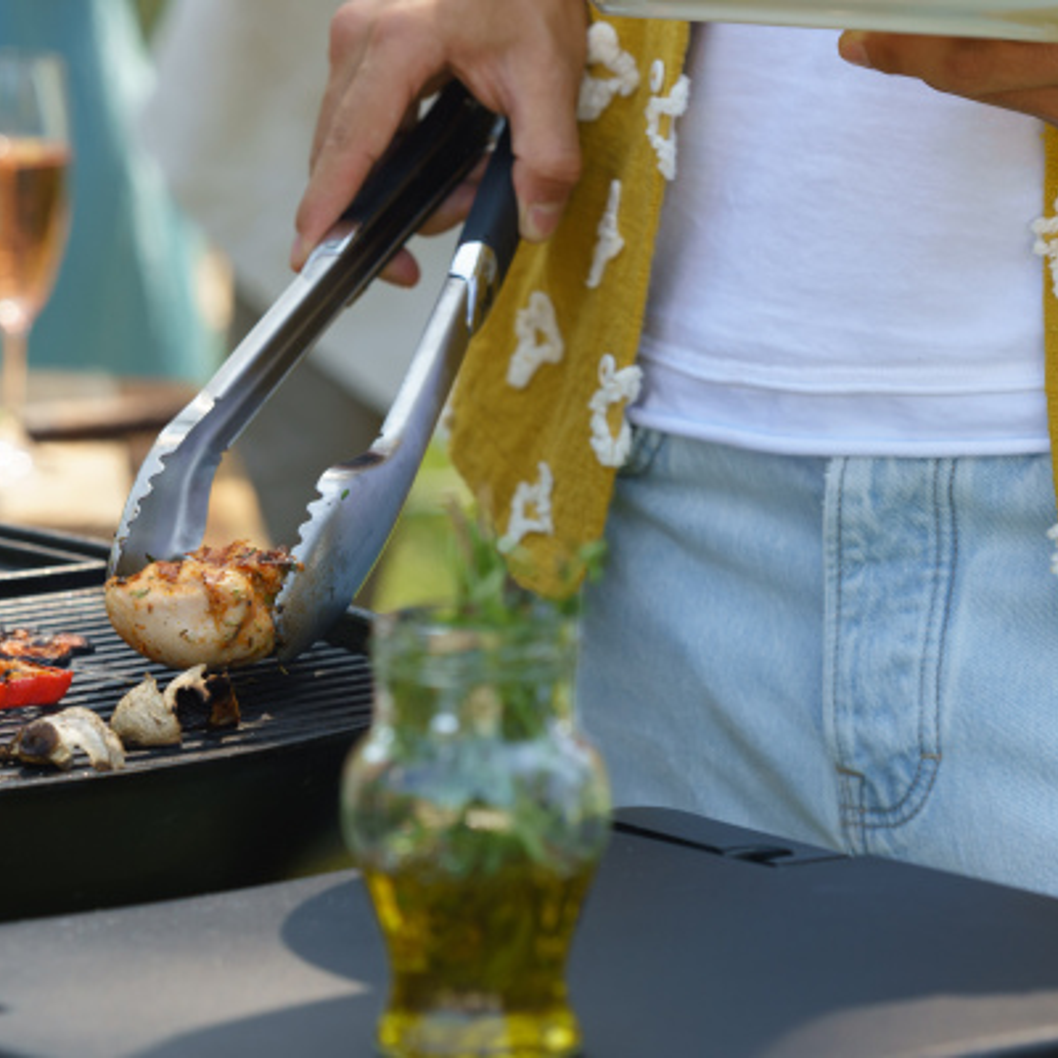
Is the wine glass at x=17, y=215 less than 4.4 meters from the camera?
(a) No (b) Yes
(b) Yes
Is the surface at x=665, y=768 less than 0.8 meters from the camera?
(a) No (b) Yes
(a) No
Is the surface at x=768, y=715 less than 0.8 meters from the camera?
(a) No (b) Yes
(a) No
Is the surface at x=741, y=366 less than 0.5 meters from the camera?
(a) Yes (b) No
(b) No
Is the surface at x=1, y=548 less than 0.8 meters from the camera?
(a) Yes (b) No
(b) No
